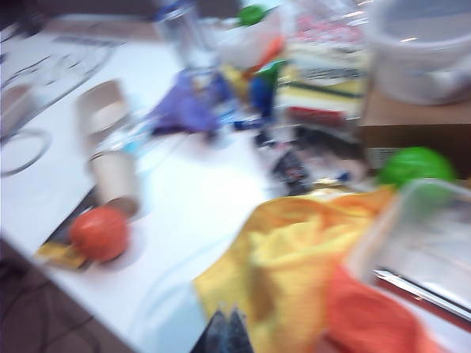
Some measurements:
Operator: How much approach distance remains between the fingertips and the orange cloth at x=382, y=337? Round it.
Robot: 11 centimeters
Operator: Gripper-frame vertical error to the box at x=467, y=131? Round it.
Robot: down 8 centimeters
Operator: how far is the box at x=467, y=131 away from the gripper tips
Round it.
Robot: 39 centimeters
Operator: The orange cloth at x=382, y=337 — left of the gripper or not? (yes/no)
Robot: no
